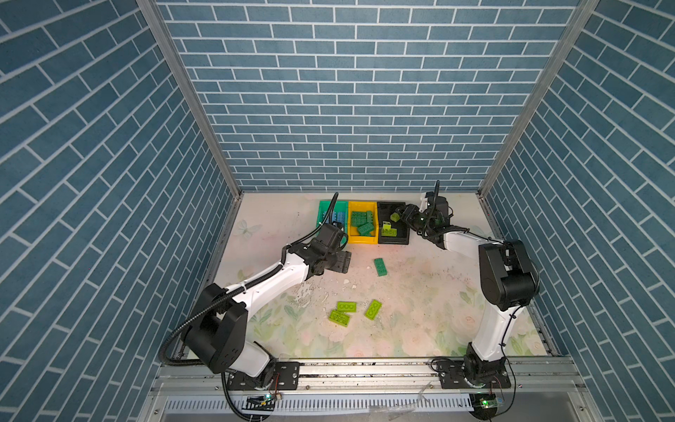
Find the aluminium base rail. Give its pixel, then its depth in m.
(331, 390), 0.741 m
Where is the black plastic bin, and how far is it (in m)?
(387, 209), 1.156 m
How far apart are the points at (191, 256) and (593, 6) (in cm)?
143.6
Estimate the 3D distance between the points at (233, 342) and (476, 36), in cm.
100.5
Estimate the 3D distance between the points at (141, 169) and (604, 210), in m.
1.235
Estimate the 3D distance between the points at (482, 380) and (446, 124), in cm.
85.4
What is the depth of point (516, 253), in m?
0.552
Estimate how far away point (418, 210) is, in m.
0.911
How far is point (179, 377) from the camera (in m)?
0.760
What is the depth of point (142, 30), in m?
0.707
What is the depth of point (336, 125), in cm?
100.3
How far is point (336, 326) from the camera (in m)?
0.847
